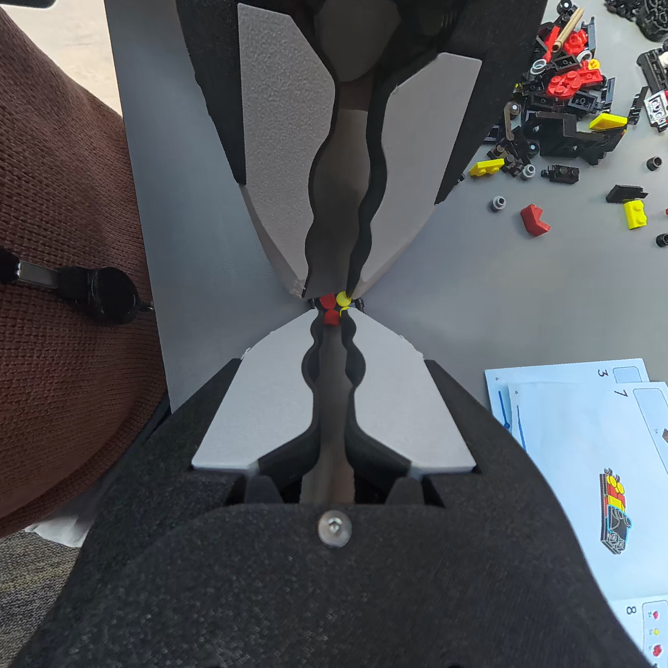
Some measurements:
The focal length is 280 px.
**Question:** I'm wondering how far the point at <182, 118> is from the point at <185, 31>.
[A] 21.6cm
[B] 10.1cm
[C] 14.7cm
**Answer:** [B]

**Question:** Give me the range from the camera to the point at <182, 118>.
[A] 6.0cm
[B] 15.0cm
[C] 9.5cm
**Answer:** [B]

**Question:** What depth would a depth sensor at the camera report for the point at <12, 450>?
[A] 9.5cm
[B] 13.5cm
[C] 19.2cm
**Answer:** [B]

